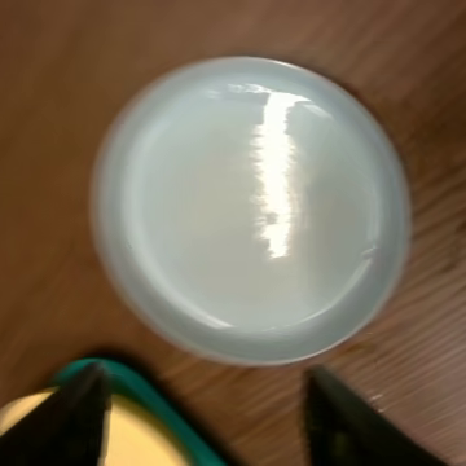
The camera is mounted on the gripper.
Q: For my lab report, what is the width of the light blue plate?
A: Approximately 20.6 cm.
